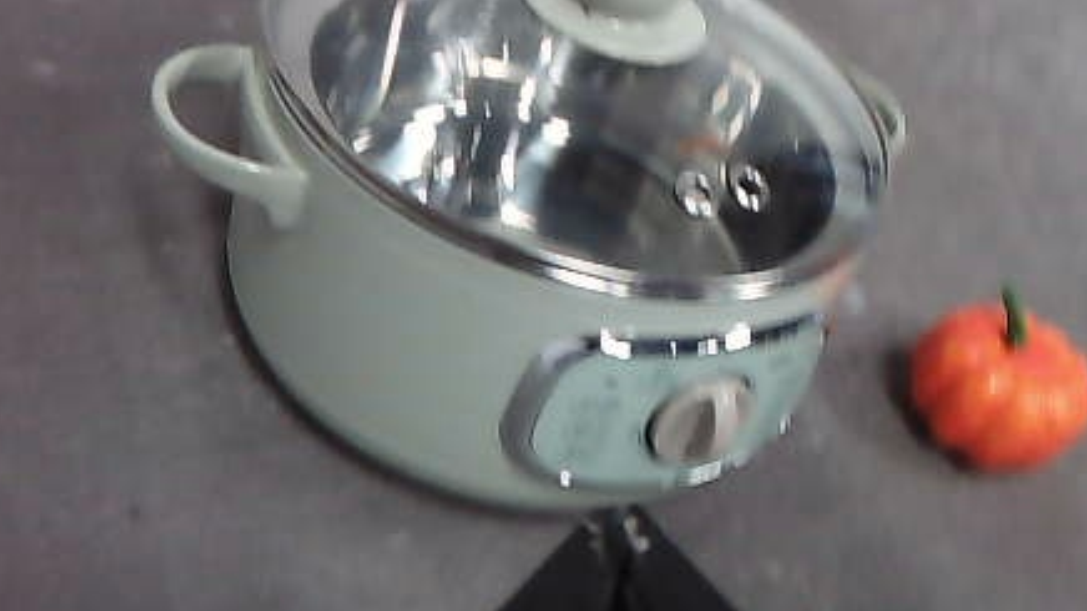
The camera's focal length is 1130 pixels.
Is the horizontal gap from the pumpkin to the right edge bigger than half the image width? No.
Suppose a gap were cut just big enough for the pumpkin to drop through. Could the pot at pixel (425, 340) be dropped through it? No.
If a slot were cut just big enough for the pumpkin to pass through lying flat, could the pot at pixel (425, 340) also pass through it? No.
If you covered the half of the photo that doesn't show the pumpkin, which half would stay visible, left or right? Right.
